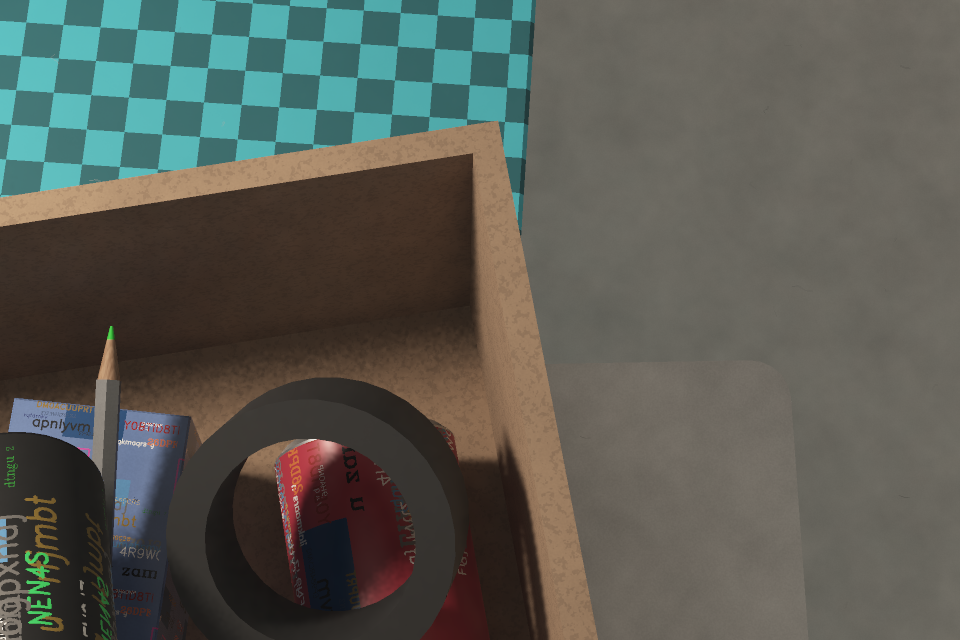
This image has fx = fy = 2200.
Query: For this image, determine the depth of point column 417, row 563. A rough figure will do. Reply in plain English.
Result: The image puts point column 417, row 563 at a depth of 78 centimeters.
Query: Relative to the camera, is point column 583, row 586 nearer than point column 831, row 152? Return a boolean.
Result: True
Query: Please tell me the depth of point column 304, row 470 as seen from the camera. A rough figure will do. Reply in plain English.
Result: Point column 304, row 470 appears at a camera distance of 87 centimeters.
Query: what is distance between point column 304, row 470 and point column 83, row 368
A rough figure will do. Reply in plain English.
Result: The direct distance between point column 304, row 470 and point column 83, row 368 works out to 13 centimeters.
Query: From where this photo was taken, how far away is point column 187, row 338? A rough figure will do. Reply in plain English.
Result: Along the camera's viewing axis, point column 187, row 338 is 93 centimeters out.
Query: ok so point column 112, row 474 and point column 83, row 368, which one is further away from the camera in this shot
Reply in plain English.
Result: Between point column 112, row 474 and point column 83, row 368, the greater distance from the camera belongs to point column 83, row 368.
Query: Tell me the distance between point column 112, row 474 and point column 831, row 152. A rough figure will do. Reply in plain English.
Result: Between point column 112, row 474 and point column 831, row 152, the distance is 94 centimeters.
